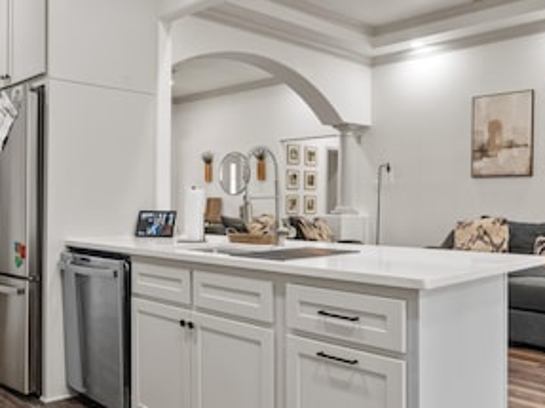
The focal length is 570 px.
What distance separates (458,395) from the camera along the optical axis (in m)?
1.89

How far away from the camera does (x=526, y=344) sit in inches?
187

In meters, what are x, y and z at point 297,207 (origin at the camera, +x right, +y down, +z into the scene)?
(0.27, 0.04, 7.28)

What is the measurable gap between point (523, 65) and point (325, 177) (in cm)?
237

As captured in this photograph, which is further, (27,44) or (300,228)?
(300,228)

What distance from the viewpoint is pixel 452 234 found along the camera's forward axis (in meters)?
5.91

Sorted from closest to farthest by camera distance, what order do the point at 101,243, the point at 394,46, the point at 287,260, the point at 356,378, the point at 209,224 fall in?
1. the point at 356,378
2. the point at 287,260
3. the point at 101,243
4. the point at 394,46
5. the point at 209,224

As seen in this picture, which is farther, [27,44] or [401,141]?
[401,141]

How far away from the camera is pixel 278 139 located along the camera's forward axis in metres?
7.89

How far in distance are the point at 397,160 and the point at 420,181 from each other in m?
0.34

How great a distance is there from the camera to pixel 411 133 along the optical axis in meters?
6.48

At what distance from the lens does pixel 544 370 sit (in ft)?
13.6

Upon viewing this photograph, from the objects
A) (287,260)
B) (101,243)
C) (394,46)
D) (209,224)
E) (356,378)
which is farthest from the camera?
(209,224)

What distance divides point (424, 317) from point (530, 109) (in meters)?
4.66

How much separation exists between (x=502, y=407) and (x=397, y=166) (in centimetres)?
460

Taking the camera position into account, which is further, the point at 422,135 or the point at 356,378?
the point at 422,135

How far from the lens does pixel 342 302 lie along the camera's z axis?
1.85m

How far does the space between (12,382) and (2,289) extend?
20.6 inches

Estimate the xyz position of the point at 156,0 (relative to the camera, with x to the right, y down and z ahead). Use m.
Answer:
(-0.75, -1.31, 3.58)

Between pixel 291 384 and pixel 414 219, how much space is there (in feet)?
15.6

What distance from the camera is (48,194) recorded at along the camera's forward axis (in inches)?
118

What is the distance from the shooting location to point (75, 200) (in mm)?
3126

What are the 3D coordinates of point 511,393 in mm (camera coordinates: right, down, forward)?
(1339, 1089, 3591)
